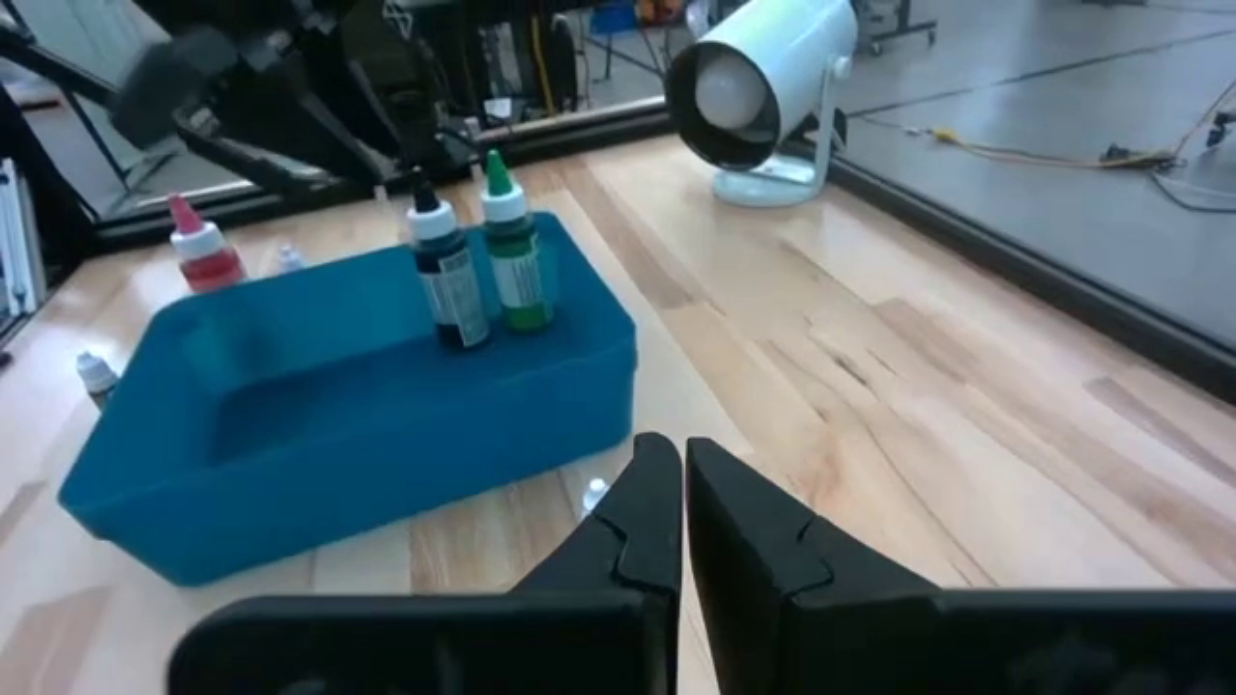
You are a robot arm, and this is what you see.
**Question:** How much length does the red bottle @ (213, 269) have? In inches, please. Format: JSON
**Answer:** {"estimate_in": 2.4}

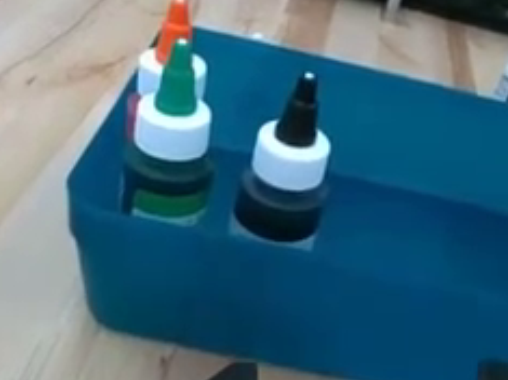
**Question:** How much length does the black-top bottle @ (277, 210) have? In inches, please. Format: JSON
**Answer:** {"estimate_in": 2.3}

